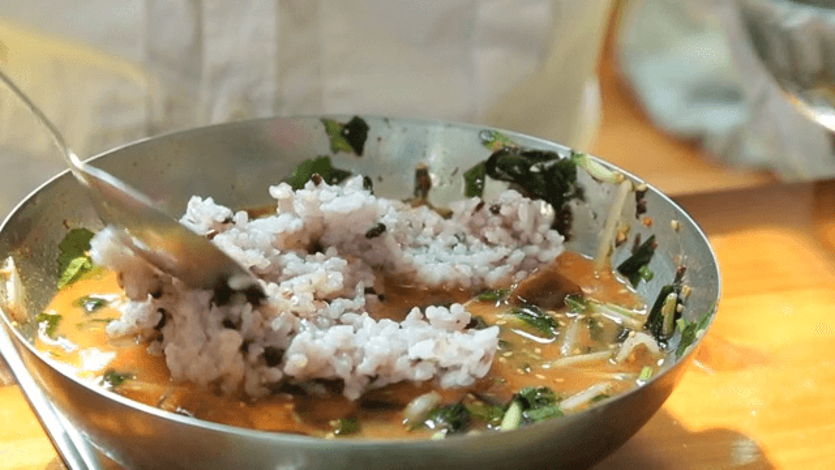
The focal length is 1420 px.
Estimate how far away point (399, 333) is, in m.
0.372
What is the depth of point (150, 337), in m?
0.385
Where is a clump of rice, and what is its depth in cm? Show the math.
Pixel: (334, 287)
Opposite edges: (107, 327), (561, 248)
Size in pixels = √((561 − 107)² + (327 − 248)²) = 461 px
Physical size ≈ 12.5 cm
Distance = focal length × physical size / size in pixels = 1420 × 12.5 / 461 = 38.5 cm
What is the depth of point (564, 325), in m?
0.413
